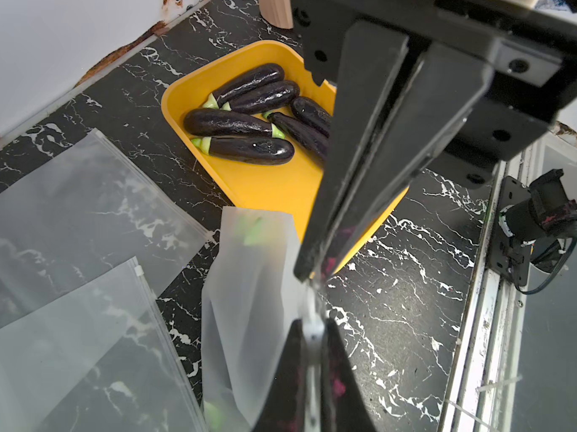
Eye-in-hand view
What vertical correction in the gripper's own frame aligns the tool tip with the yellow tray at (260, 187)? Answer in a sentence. Go 13.0 cm down.
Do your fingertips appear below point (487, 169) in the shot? Yes.
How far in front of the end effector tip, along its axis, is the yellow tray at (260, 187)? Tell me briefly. Roughly 32.8 cm.
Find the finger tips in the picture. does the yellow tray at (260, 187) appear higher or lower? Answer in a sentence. In the picture, the yellow tray at (260, 187) appears higher than the finger tips.
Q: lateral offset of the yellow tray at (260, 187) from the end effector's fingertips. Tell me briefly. Looks like 8.5 cm to the left.
